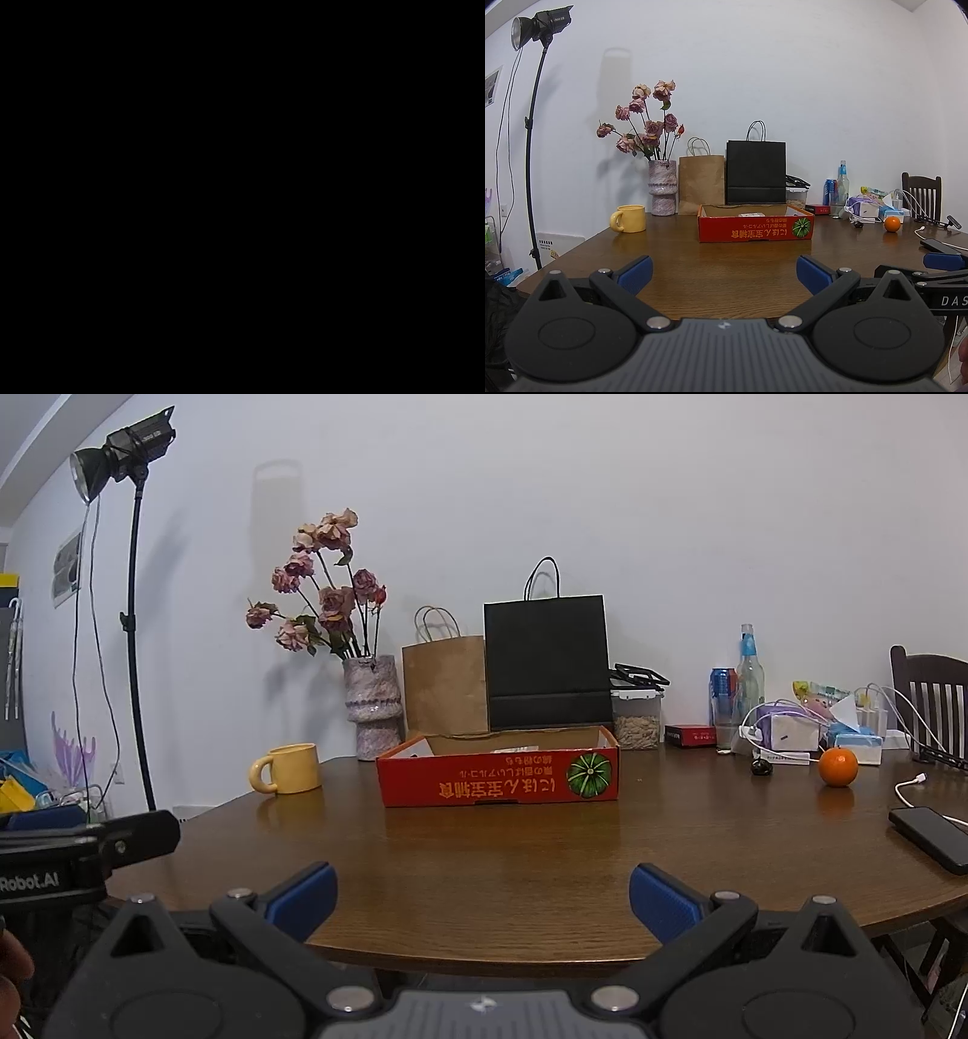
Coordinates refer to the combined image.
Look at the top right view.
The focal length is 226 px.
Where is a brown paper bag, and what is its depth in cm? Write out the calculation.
Location: (701, 184)
Endpoints: (678, 176), (724, 176)
Apparent span = 724 - 678 = 46 px
Actual span ≈ 21.1 cm
Distance from the camera = focal length × actual span / apparent span = 226 × 21.1 / 46 = 103.7 cm
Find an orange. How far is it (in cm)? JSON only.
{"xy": [891, 224], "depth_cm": 63.9}
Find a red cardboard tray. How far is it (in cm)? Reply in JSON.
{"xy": [751, 231], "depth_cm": 60.2}
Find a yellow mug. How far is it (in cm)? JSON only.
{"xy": [630, 219], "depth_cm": 66.7}
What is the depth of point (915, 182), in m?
0.99
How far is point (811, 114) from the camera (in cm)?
103.2
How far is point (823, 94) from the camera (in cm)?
101.9
